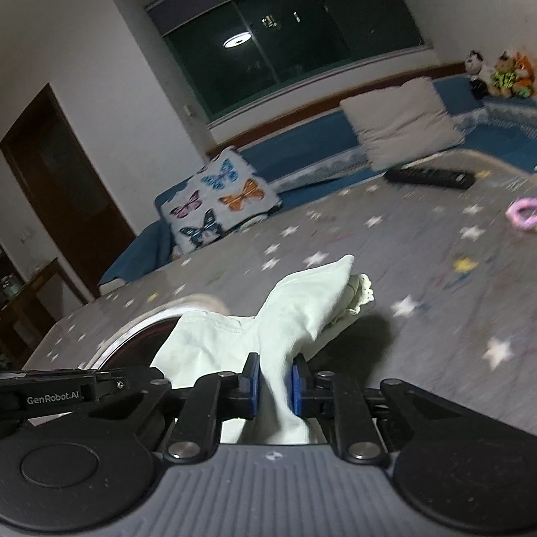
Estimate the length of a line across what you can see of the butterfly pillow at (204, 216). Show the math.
Actual size ≈ 59.8 cm
Endpoints: (175, 240), (256, 174)
Apparent size = √((256 − 175)² + (240 − 174)²) = 104 px
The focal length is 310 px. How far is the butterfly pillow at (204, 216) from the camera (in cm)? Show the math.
Depth = focal length × actual size / apparent size = 310 × 59.8 / 104 = 178.2 cm
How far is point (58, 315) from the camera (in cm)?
285.2
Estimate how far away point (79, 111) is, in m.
1.70
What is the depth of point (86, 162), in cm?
194.2
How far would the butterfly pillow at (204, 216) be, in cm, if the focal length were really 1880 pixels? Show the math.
Depth = focal length × actual size / apparent size = 1880 × 59.8 / 104 = 1081.0 cm
